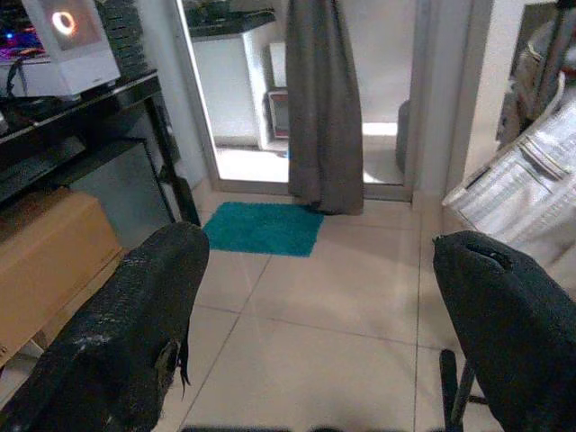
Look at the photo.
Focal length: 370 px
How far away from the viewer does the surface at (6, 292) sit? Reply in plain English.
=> Looking through the camera, the surface at (6, 292) is about 32.0 in away.
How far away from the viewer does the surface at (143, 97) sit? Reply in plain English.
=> Looking through the camera, the surface at (143, 97) is about 45.1 in away.
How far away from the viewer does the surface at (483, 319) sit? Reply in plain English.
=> Looking through the camera, the surface at (483, 319) is about 3.0 in away.
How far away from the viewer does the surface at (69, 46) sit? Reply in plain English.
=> Looking through the camera, the surface at (69, 46) is about 34.5 in away.
